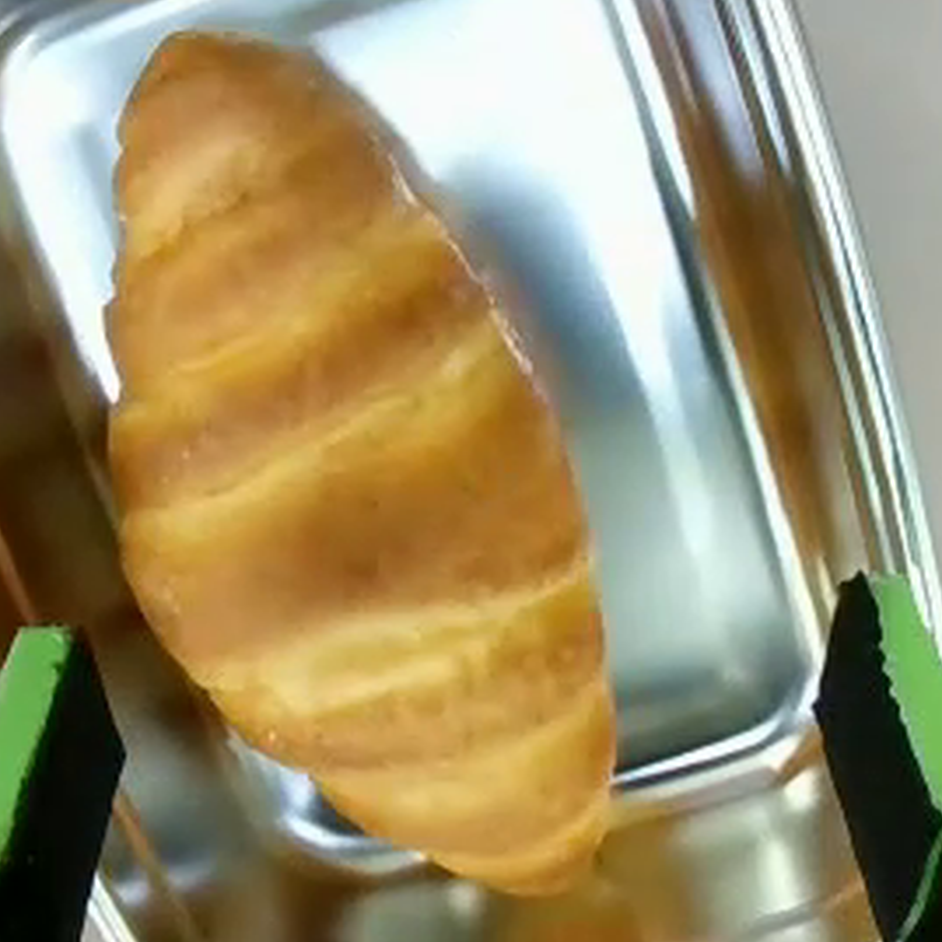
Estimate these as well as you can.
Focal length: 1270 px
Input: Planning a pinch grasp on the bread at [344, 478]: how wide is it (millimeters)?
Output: 63 millimeters
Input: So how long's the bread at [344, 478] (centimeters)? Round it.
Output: 12 centimeters
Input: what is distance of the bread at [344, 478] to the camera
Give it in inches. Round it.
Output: 6 inches
